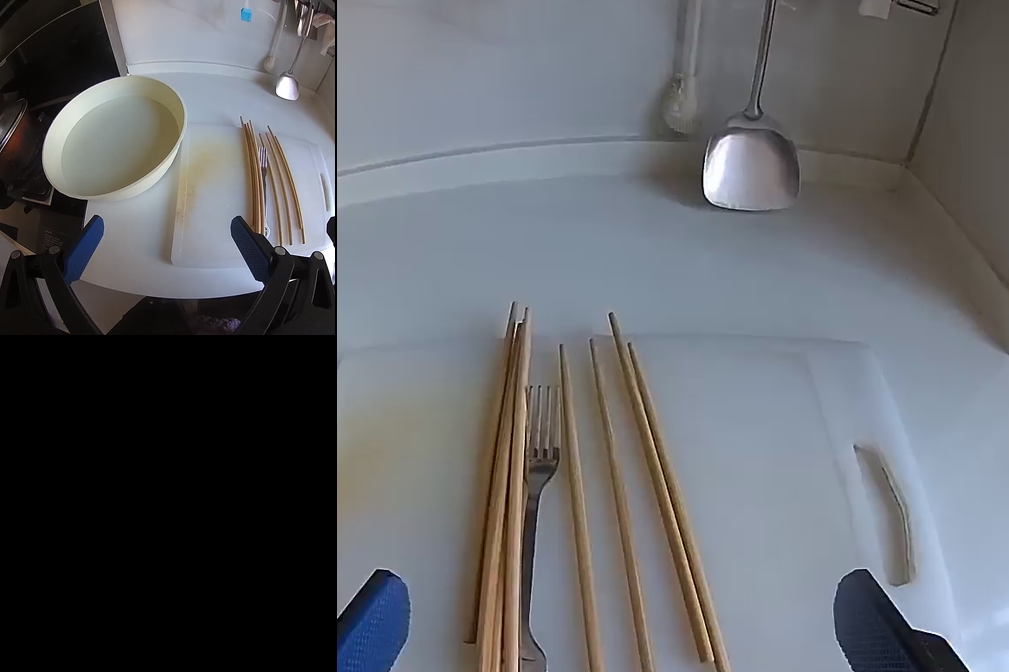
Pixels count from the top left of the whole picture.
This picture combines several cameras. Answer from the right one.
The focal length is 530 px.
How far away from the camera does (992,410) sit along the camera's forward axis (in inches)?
14.94

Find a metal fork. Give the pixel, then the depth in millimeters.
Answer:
[537,492], 276 millimeters

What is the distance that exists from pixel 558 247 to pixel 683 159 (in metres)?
0.19

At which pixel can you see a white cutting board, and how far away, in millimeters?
[776, 630], 239 millimeters

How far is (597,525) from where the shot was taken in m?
0.27

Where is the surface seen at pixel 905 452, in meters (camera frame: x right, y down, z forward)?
(0.157, 0.072, 0.329)

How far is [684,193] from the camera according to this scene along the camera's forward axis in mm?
539

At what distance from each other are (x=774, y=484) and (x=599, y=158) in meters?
0.39

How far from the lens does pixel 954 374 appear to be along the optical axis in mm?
401

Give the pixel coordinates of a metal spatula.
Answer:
(750, 164)

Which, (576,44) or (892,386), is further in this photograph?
(576,44)

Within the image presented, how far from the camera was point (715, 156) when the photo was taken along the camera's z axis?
1.579 ft

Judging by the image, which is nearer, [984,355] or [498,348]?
[498,348]

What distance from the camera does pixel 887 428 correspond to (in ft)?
1.12

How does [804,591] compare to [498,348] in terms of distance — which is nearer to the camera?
[804,591]

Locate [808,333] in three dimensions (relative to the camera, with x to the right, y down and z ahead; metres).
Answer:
(0.105, -0.005, 0.407)

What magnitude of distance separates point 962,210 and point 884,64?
17.8 cm

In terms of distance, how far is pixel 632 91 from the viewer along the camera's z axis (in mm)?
506

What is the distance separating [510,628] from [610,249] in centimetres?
32.2

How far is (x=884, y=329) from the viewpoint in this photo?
0.43 m
